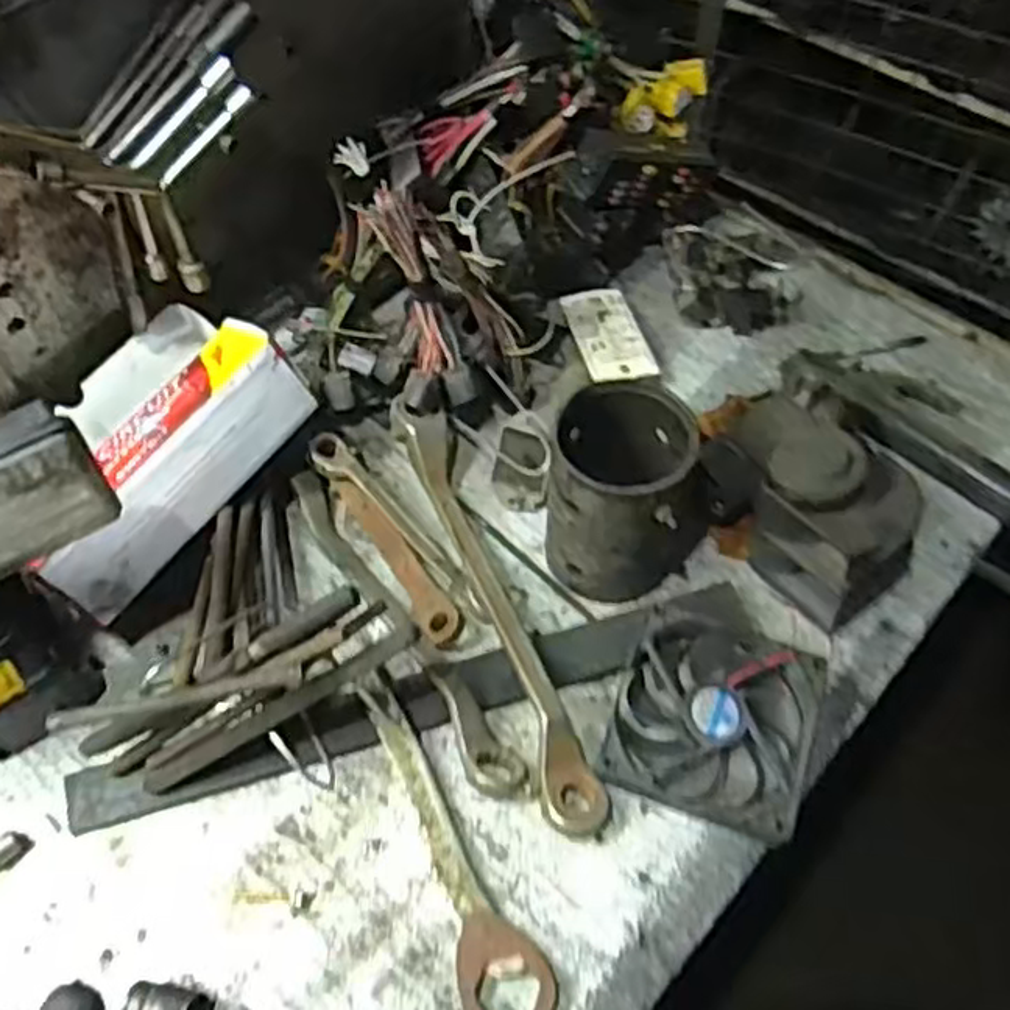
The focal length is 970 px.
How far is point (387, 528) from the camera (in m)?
0.653
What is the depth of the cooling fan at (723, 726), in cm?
60.1
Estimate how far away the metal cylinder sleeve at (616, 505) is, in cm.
63.3
